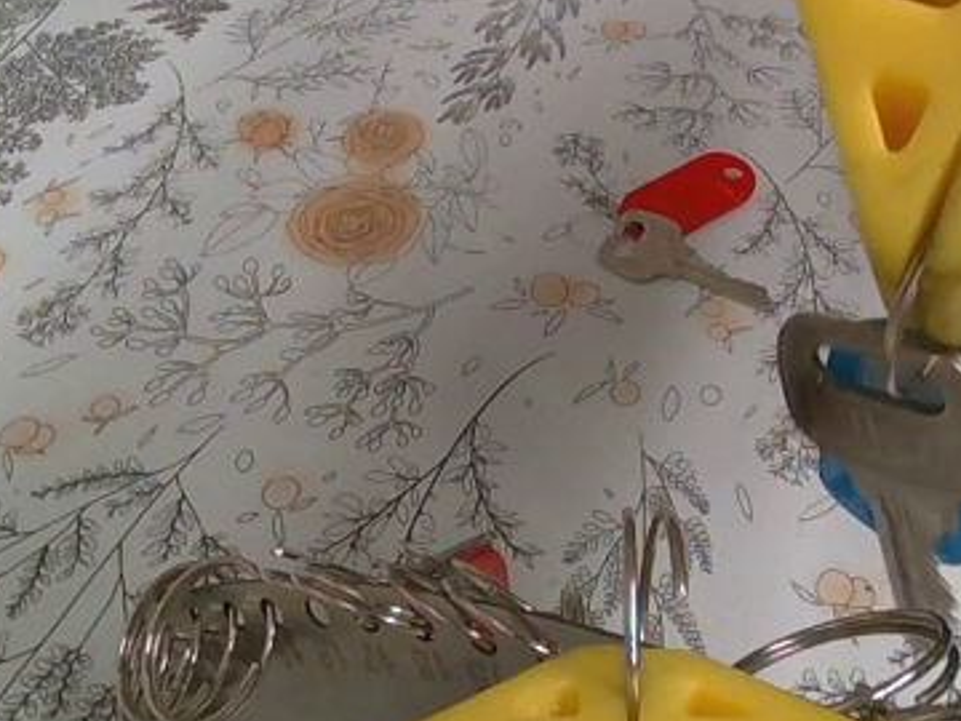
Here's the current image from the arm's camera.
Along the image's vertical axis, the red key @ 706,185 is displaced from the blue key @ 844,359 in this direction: up.
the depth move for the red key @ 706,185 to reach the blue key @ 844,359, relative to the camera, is closer
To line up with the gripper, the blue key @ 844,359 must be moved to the left in this image.
